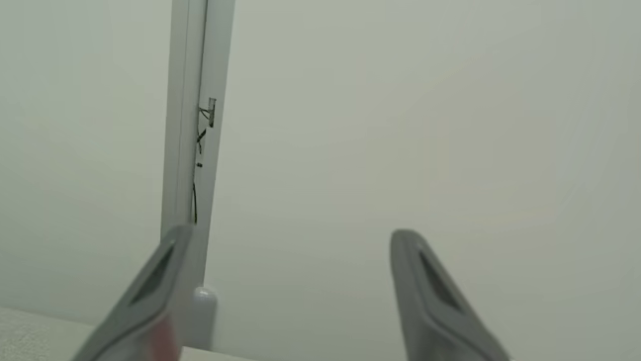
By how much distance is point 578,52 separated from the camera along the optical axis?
1.713 ft

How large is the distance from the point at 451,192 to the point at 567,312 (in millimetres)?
230

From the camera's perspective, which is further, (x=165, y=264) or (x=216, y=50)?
(x=216, y=50)

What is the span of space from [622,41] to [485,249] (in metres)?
0.27

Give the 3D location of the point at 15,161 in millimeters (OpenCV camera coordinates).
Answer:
(-386, -25, 595)

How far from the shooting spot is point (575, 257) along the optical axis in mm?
601

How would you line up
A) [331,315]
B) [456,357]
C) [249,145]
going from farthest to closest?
1. [331,315]
2. [249,145]
3. [456,357]

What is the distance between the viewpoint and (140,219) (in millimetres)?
615

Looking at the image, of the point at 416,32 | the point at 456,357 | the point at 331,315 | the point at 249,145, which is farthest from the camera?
the point at 331,315

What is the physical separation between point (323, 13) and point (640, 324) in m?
0.56

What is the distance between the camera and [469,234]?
23.59 inches

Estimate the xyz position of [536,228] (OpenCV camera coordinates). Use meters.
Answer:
(0.260, 0.058, 0.591)

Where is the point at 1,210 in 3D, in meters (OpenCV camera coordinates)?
(-0.422, 0.038, 0.618)

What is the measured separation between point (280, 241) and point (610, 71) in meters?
0.42

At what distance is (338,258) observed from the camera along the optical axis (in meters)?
0.62

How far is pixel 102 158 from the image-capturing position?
1.931ft

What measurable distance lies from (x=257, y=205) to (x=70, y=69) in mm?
267

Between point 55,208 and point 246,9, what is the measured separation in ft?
1.16

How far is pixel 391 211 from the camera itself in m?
0.59

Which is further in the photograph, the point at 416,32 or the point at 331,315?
the point at 331,315

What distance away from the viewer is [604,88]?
0.53 meters

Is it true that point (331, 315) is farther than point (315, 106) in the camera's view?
Yes

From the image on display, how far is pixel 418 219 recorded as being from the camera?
23.46 inches
